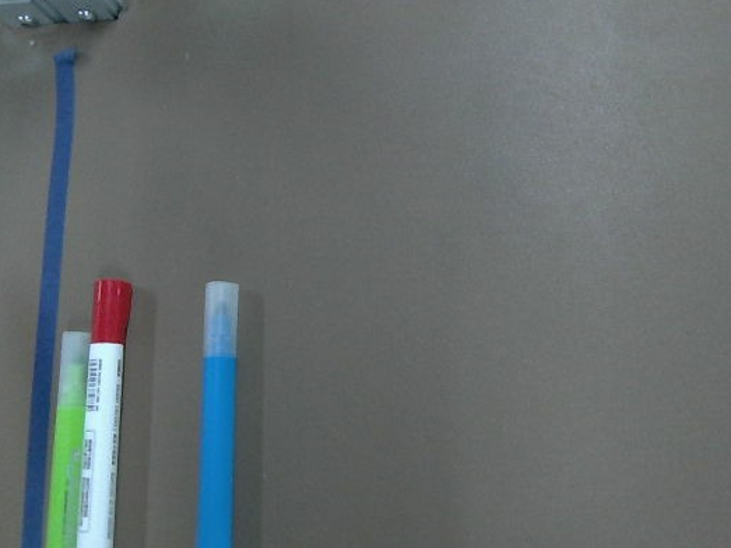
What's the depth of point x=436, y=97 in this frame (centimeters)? 33
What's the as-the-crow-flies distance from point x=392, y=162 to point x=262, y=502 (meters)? 0.17
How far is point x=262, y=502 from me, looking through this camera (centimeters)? 30
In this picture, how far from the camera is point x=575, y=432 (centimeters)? 28
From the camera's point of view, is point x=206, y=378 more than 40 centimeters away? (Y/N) N
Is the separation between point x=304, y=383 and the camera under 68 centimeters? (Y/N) Y
